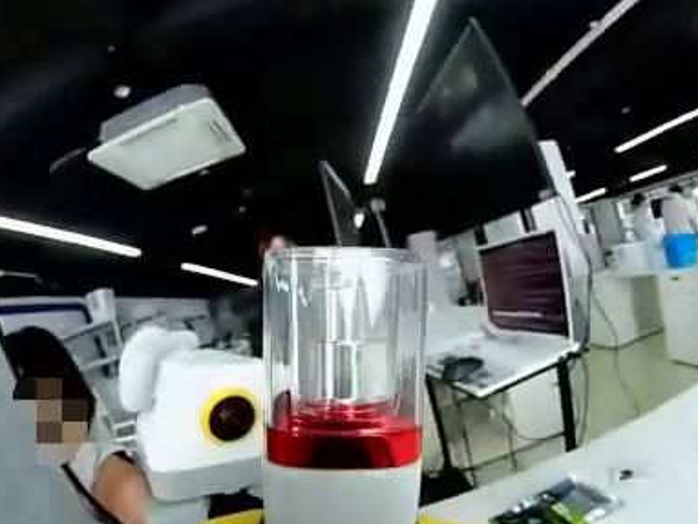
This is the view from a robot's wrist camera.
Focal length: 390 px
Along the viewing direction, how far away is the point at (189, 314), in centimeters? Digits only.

549.6

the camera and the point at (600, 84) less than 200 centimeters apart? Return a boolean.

false

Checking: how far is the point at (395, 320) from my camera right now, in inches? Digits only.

3.3

